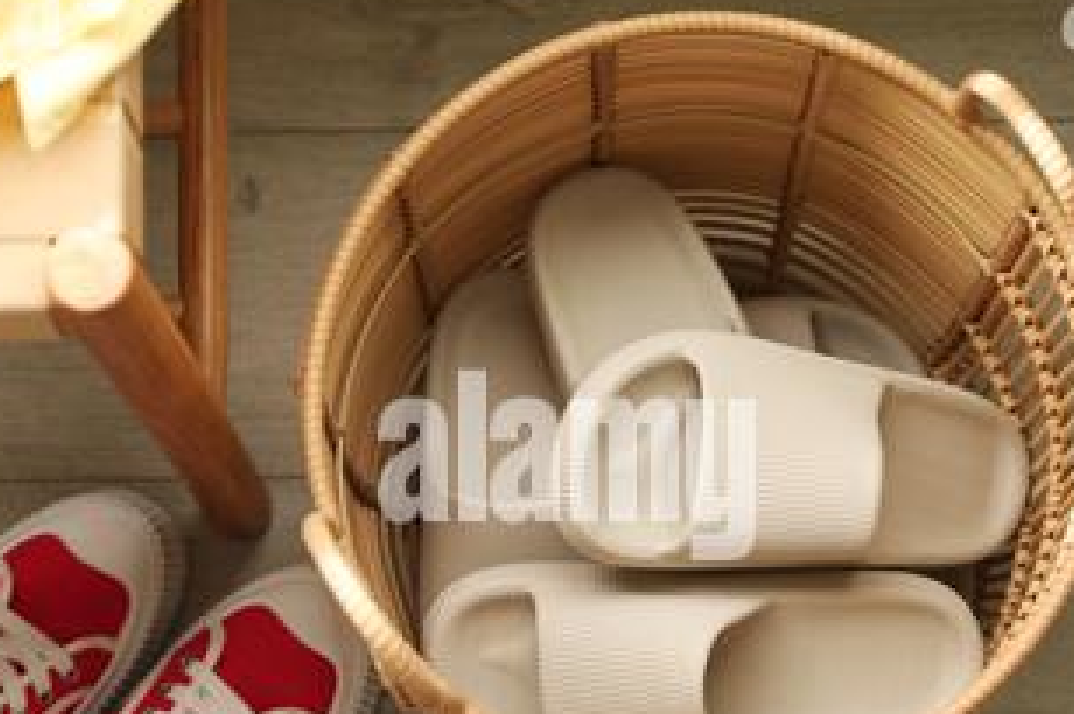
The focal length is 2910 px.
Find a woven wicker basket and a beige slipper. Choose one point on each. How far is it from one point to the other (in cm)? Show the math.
Woven wicker basket: at (771, 215), depth ≈ 145.7 cm
Beige slipper: at (704, 663), depth ≈ 133.3 cm
Offset across the image ≈ 22.1 cm
Depth offset = 145.7 - 133.3 = 12.4 cm
Total distance = sqrt(offset across the image^2 + depth offset^2) = sqrt(22.1^2 + 12.4^2) = 25.3 cm
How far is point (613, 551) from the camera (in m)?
1.334
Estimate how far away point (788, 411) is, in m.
1.336
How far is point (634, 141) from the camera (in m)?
1.412
